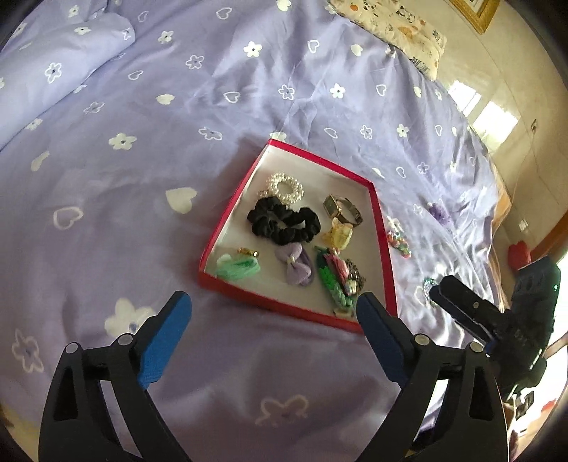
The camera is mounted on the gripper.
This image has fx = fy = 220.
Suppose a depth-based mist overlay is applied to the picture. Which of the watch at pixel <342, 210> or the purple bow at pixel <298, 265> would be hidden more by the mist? the watch
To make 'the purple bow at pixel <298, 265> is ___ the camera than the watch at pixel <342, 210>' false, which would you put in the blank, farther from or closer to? farther from
